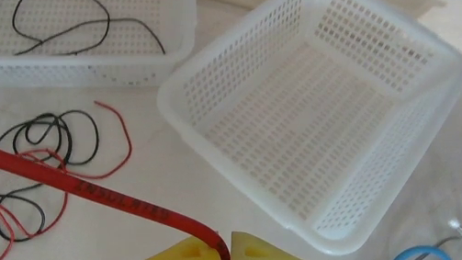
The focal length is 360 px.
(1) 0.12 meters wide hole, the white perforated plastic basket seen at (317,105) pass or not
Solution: No
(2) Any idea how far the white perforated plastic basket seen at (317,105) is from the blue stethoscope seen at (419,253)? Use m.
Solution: Around 0.230 meters
